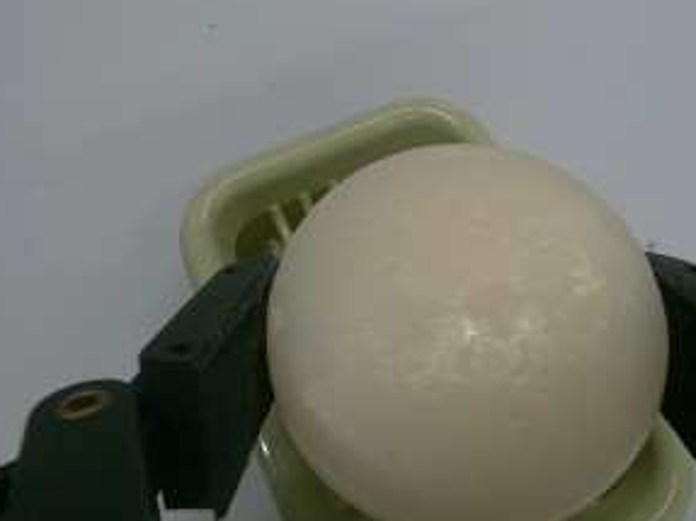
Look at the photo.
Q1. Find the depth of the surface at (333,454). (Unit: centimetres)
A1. 7.3 cm

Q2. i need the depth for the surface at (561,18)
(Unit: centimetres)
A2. 19.6 cm

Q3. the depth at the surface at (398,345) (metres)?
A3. 0.073 m

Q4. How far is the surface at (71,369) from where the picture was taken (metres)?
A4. 0.157 m

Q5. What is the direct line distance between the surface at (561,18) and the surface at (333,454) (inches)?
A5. 7.6 in

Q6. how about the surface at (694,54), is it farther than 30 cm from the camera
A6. no

